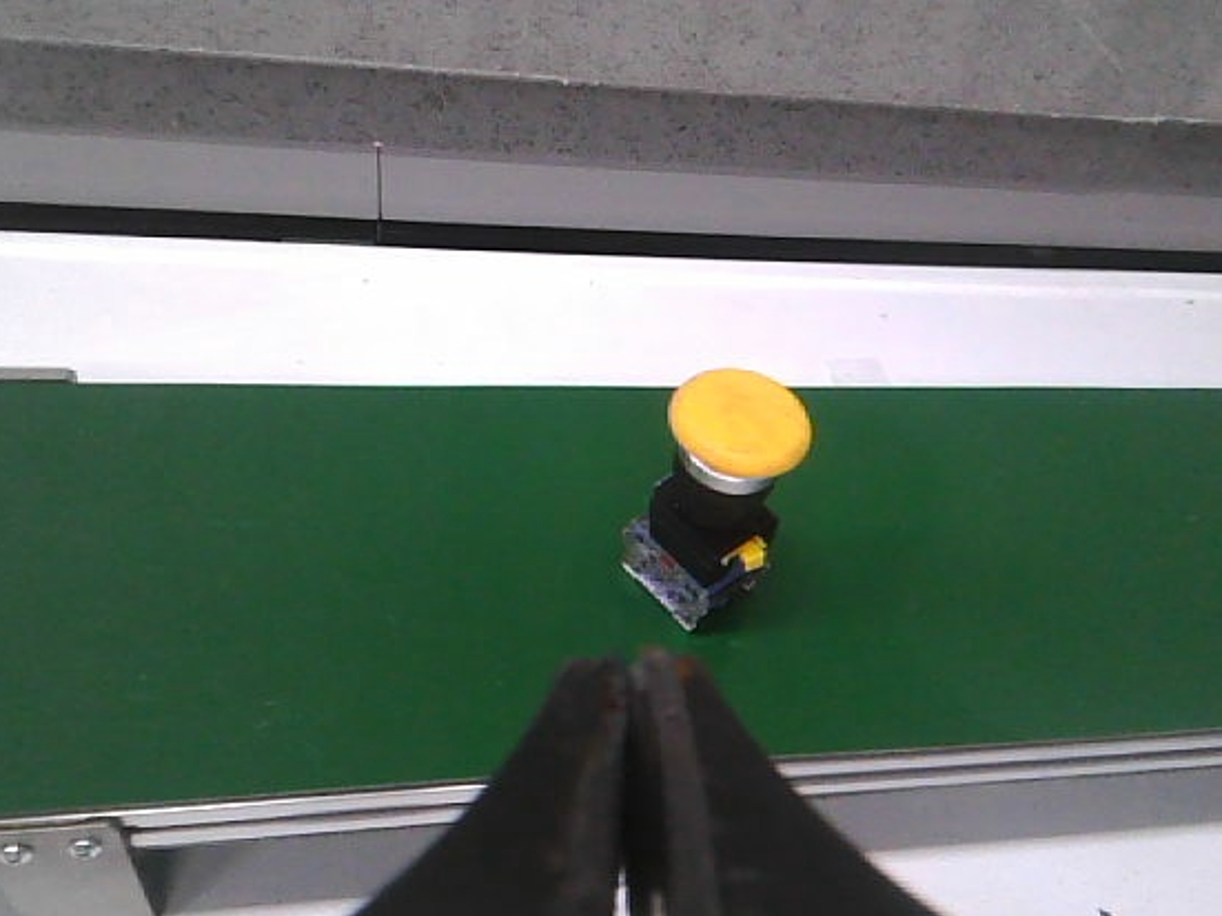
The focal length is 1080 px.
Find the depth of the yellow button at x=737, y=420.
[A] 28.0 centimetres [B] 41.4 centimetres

A

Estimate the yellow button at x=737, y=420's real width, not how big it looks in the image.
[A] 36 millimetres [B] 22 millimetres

A

